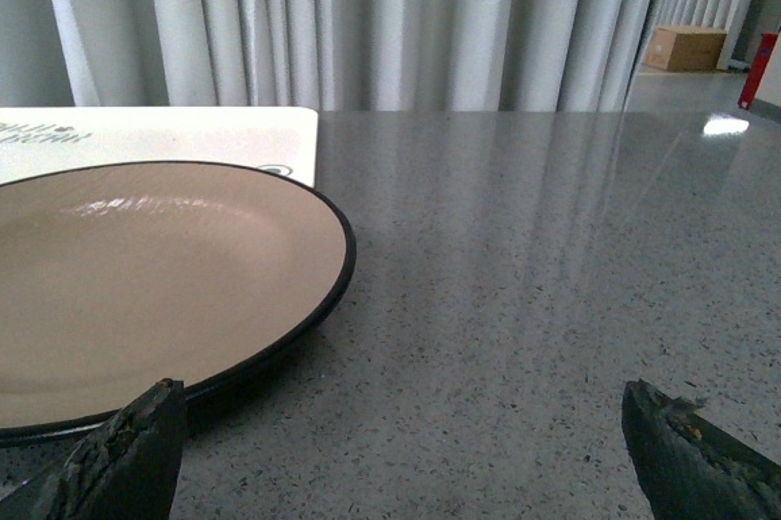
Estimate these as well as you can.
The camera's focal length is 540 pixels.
Is the plate located at (76, 288) less than 100 mm away from the gripper tips or not?
nope
